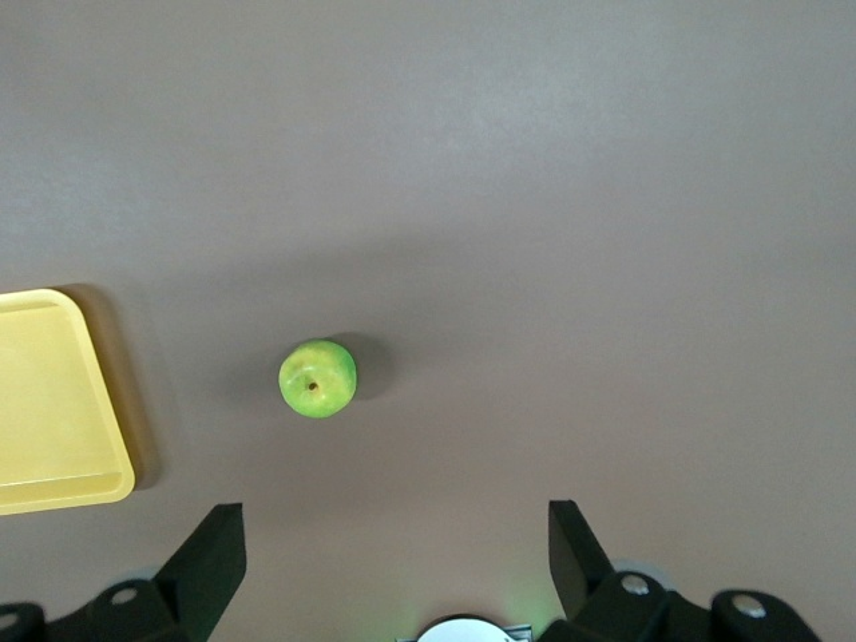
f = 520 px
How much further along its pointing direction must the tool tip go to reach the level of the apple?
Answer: 35.9 centimetres.
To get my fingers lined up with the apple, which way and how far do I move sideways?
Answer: 10.1 centimetres to the left.
